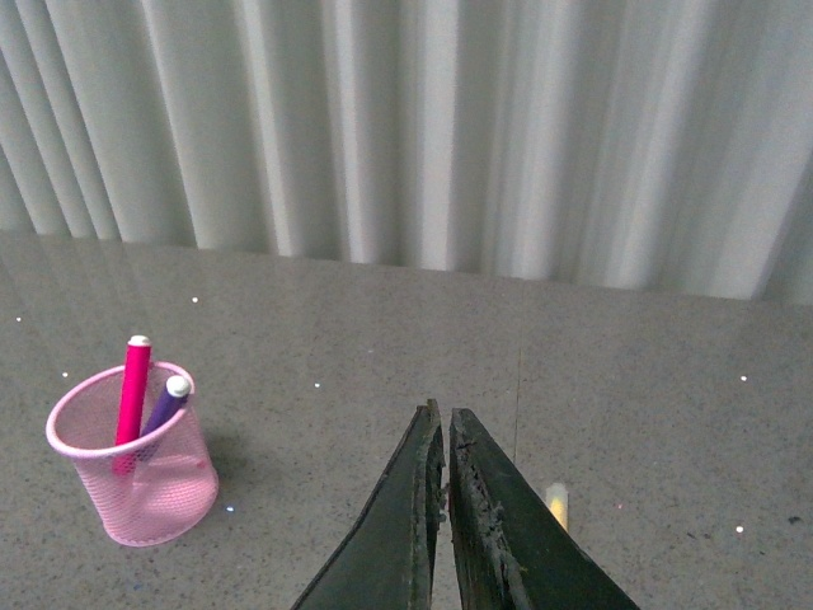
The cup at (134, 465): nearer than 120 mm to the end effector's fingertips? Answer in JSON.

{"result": false}

